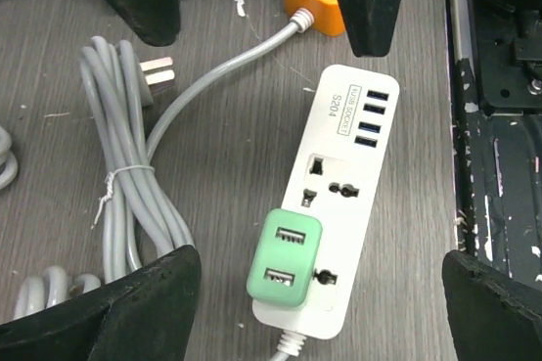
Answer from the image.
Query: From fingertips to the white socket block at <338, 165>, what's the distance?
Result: ~9.9 cm
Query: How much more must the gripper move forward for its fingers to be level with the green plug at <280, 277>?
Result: ~1.0 cm
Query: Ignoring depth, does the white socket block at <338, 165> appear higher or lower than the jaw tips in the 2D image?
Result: Higher
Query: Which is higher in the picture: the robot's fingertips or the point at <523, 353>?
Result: The robot's fingertips
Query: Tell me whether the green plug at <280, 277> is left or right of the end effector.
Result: Left
